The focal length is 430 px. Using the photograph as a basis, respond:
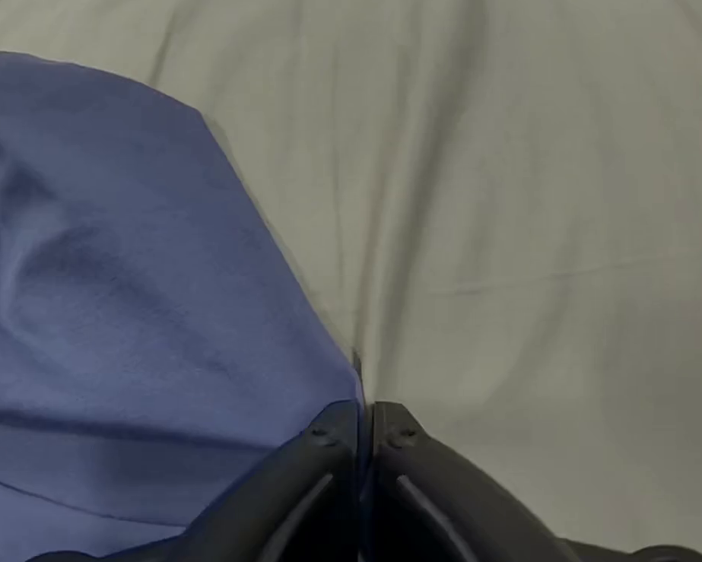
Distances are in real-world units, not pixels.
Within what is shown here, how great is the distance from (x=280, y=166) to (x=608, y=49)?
165mm

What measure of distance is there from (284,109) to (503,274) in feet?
0.305

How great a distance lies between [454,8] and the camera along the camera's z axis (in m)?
0.165

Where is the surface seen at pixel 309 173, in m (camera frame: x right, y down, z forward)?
(-0.014, -0.034, 0.135)

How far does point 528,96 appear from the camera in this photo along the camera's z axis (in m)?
0.148

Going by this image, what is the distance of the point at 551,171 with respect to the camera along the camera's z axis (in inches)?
5.40

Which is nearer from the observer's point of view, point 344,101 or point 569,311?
point 569,311

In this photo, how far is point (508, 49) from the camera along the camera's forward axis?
157 mm

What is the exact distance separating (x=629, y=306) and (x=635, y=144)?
0.071 m

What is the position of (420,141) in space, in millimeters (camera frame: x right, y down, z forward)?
(24, -47, 139)

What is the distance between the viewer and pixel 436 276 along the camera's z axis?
128mm

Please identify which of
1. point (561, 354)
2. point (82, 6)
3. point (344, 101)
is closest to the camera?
point (561, 354)

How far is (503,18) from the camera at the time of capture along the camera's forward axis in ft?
0.540

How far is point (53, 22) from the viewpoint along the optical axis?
0.538ft

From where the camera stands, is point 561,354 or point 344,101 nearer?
point 561,354

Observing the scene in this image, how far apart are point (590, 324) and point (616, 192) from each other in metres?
0.052

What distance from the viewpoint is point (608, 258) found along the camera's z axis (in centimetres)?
12.7

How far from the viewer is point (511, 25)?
16.3 cm

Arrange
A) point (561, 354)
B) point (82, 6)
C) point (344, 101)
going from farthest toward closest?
point (82, 6)
point (344, 101)
point (561, 354)

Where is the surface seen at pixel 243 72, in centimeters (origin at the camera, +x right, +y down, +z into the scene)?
(-4.2, -7.9, 14.9)

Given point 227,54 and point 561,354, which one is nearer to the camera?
point 561,354

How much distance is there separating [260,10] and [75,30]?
9.7cm

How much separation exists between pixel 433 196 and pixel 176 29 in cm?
13.5
